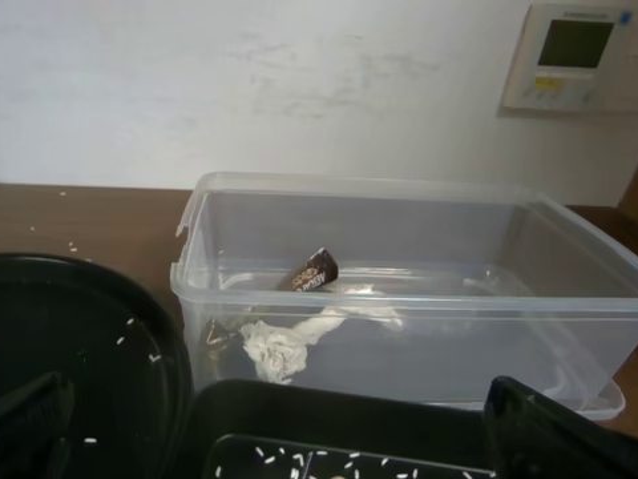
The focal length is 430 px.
Relative to the camera, the snack wrapper at 311,272 sits at a depth of 392 mm.
Judging by eye, the white tissue at 281,349 is 268 mm from the camera.
Between point 601,104 and point 352,278, the lens is nearest to point 352,278.
The picture puts point 226,166 at a depth of 604 mm.
Point 395,41 lies at roughly 544 mm from the camera.
Point 24,393 appears at a camera distance of 75 mm.
The actual distance between the snack wrapper at 311,272 and the white tissue at 281,349 is close to 131 mm.
Measured in 3D, the distance from point 395,41 to point 331,173 is 188 mm.
